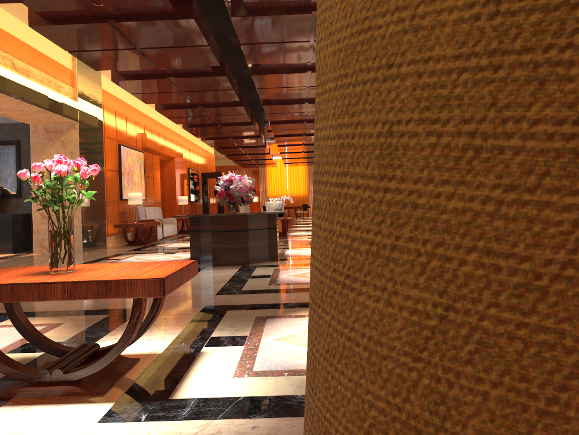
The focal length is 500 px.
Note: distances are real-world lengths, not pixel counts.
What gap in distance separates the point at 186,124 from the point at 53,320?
11797 mm

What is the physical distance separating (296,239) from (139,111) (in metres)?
6.62

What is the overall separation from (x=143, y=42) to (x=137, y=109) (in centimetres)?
784

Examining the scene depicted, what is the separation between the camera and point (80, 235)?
415 inches

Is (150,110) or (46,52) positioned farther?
(150,110)

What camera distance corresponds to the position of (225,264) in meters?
7.12

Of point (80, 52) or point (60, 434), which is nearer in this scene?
point (60, 434)

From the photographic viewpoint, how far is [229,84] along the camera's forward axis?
9969mm

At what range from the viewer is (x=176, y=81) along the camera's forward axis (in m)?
9.60

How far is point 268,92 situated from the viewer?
10.8 m

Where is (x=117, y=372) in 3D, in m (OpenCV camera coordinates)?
(-0.88, 0.89, 2.55)

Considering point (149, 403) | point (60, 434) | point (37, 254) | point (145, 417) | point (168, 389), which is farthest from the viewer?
point (37, 254)

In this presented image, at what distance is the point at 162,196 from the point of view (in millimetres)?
18085

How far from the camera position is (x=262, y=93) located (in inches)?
430

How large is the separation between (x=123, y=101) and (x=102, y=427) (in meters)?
12.8

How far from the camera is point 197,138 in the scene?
23.7 m

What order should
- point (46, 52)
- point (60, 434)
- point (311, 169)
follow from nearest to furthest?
point (60, 434), point (46, 52), point (311, 169)

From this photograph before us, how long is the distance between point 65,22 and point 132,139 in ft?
25.7

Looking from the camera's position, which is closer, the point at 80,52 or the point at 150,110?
the point at 80,52

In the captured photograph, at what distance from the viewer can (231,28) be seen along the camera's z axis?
9330 millimetres

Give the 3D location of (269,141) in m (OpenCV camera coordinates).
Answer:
(-1.04, -2.88, 26.07)

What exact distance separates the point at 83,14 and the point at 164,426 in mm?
5958

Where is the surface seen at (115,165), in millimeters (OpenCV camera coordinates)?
(-4436, -820, 12741)
